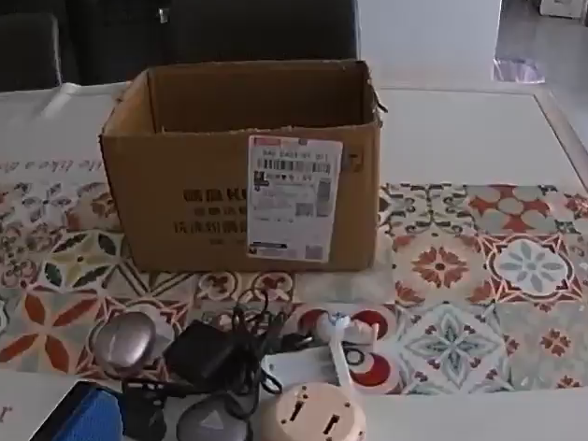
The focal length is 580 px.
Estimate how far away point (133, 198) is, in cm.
46.5
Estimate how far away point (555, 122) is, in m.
0.78
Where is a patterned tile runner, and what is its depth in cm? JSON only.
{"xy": [493, 289], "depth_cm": 52.0}
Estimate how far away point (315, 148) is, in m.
0.45
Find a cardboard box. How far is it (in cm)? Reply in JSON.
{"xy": [181, 137], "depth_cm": 43.3}
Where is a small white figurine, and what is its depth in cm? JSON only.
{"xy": [316, 424], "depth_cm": 36.5}
